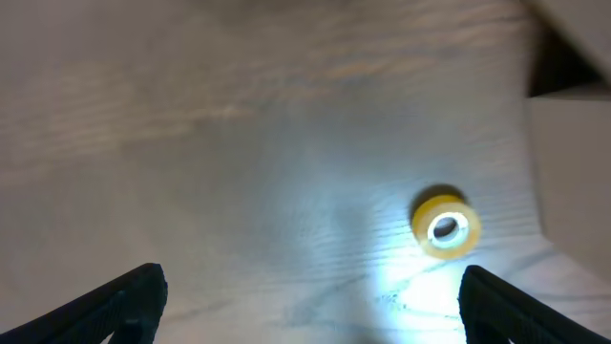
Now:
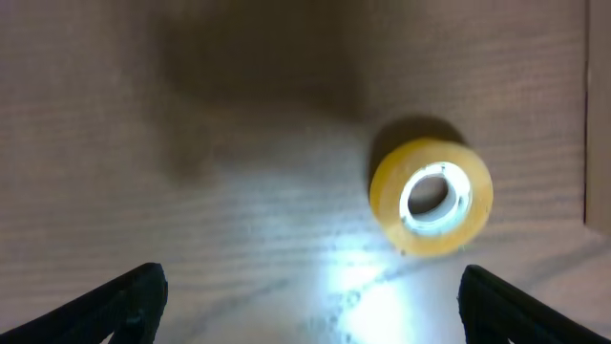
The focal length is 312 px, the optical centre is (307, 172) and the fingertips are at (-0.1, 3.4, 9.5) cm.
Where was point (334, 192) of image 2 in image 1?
[392, 226]
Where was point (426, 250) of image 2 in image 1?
[444, 257]
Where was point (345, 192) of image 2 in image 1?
[398, 226]
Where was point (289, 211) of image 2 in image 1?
[366, 238]
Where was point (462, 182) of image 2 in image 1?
[463, 221]
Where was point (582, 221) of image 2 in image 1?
[542, 234]
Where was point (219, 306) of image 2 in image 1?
[329, 289]
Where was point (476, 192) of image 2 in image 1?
[470, 226]
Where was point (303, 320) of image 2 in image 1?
[377, 296]
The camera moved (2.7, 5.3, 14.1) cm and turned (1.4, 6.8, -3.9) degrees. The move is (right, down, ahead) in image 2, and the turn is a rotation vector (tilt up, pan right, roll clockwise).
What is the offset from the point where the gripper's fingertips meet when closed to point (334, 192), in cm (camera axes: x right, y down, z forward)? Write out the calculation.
Match in image 1: (392, 226)
Lens distortion: small
Without the rotation = (392, 226) rotated by (-1.4, -6.8, 3.9) degrees = (350, 237)
Parallax in y = 237 - 192 = 45 px
Pixels from centre = 237 - 172 = 65 px
Depth = (focal length × move down - pixels from centre × move ahead) / parallax = (312 × 5.3 - 65 × 14.1) / 45 = (1653.6 - 916.5) / 45 = 737.1 / 45 = 16.4 cm
Right of the camera = (x - centre x) × depth / focal length = (334 - 307) × 16.4 / 312 = 1.4 cm
Down from the camera = (y - centre y) × depth / focal length = (192 - 172) × 16.4 / 312 = 1.1 cm
Offset = (right, down, depth) - fingertips = (1.4, 1.1, 16.4) - (-0.1, 3.4, 9.5) = (1.5, -2.3, 6.9) cm
Would the fingertips close on that exact spot? no
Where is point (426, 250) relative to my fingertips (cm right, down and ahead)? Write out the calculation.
Match in image 1: (444, 257)
Lens distortion: small
Without the rotation = (444, 257) rotated by (-1.4, -6.8, 3.9) degrees = (397, 269)
Parallax in x = 397 - 426 = -29 px
Pixels from centre = 397 - 307 = 90 px
Depth = (focal length × move right - pixels from centre × move ahead) / parallax = (312 × 2.7 - 90 × 14.1) / (-29) = (842.4 - 1269) / (-29) = -426.6 / (-29) = 14.7 cm
Right of the camera = (x - centre x) × depth / focal length = (426 - 307) × 14.7 / 312 = 5.6 cm
Down from the camera = (y - centre y) × depth / focal length = (250 - 172) × 14.7 / 312 = 3.7 cm
Offset = (right, down, depth) - fingertips = (5.6, 3.7, 14.7) - (-0.1, 3.4, 9.5) = (5.7, 0.3, 5.2) cm
Would the fingertips close on that exact spot? no
